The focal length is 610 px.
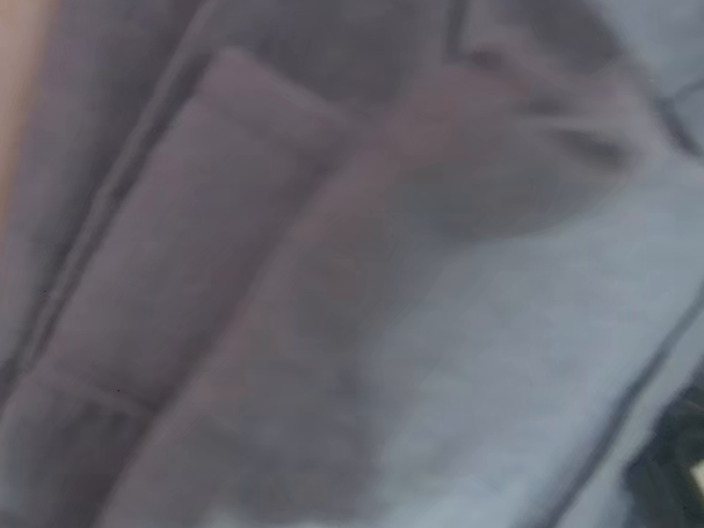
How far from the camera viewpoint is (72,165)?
0.091 meters

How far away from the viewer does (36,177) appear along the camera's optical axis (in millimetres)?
88

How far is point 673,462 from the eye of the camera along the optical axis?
7.11 inches

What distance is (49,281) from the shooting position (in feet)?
0.305

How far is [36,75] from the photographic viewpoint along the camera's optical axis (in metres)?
0.083

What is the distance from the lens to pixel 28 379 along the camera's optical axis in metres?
0.090

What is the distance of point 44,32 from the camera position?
82mm

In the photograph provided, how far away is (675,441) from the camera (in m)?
0.180

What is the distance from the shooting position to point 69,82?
0.086 metres

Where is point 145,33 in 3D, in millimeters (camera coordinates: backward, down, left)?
(-90, -34, 32)
